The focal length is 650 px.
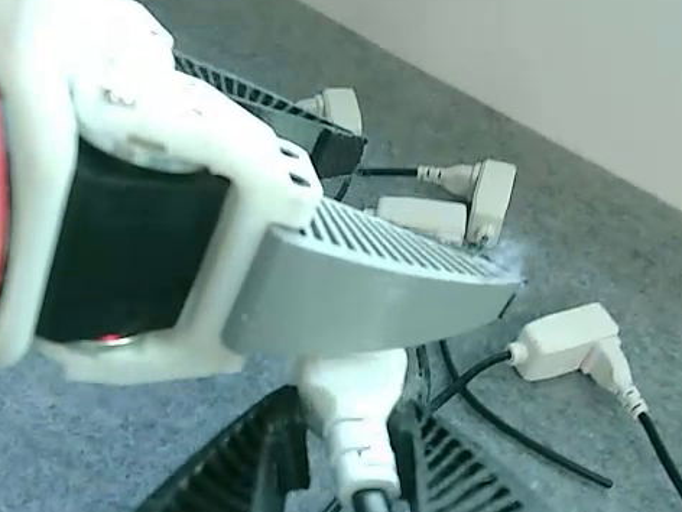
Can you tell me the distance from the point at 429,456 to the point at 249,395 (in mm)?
195

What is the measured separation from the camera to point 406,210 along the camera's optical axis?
1.142 feet

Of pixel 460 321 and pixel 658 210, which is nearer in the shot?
pixel 460 321

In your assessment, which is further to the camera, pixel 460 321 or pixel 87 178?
pixel 460 321

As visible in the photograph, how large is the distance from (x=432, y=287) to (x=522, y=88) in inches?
14.25

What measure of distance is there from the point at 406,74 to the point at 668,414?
0.306 metres

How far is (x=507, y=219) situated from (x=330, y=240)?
11.53 inches

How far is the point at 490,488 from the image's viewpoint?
0.309 ft

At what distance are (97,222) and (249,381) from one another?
0.200 meters

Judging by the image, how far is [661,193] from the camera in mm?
426

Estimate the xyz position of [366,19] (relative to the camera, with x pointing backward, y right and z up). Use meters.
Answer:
(-0.512, 0.020, 0.182)

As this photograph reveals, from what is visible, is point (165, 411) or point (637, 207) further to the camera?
point (637, 207)

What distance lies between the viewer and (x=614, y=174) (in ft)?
1.443

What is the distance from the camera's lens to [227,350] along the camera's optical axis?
0.122 meters

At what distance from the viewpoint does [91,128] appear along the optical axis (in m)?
0.103

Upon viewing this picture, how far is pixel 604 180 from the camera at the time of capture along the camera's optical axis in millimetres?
434

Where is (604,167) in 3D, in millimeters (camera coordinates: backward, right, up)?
(-443, 183, 62)

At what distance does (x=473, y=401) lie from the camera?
0.972 ft

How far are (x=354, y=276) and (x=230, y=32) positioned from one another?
42.7 centimetres

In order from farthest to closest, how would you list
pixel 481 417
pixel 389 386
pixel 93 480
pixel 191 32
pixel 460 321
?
pixel 191 32, pixel 481 417, pixel 93 480, pixel 460 321, pixel 389 386

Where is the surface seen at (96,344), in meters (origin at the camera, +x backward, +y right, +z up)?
(-0.117, -0.042, -0.016)

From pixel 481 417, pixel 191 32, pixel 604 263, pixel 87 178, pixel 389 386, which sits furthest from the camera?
pixel 191 32

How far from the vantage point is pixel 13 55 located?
98 millimetres
